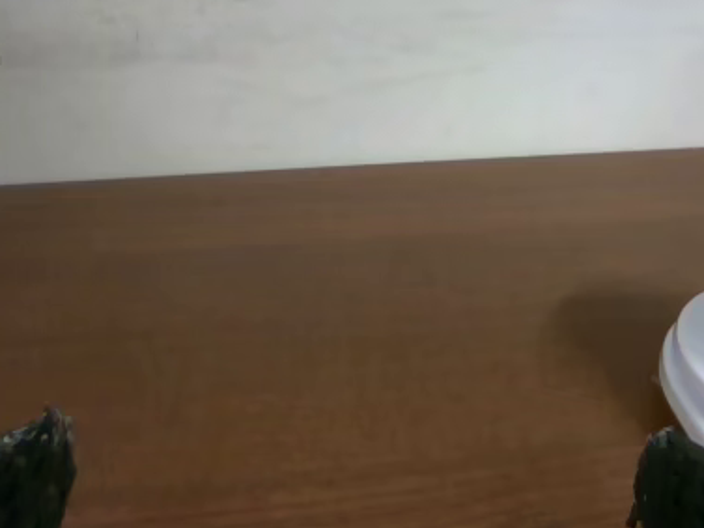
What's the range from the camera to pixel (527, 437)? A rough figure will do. Roughly 31cm.
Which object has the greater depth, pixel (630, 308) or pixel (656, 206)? Pixel (656, 206).
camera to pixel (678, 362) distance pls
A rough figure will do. Roughly 31cm.
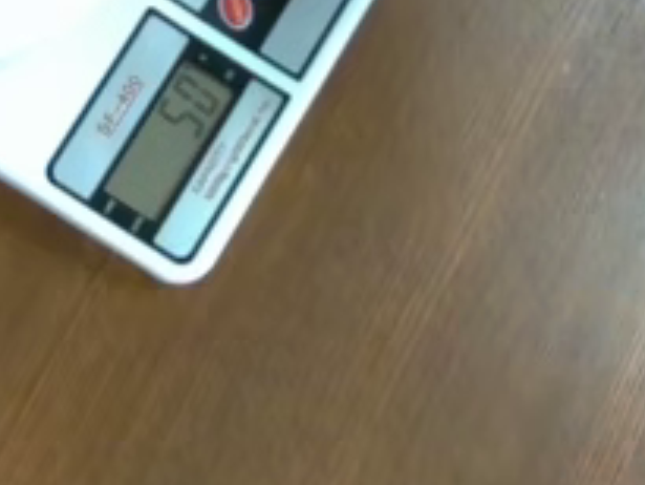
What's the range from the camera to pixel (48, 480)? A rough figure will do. Roughly 33cm.
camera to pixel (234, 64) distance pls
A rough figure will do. Roughly 34cm.
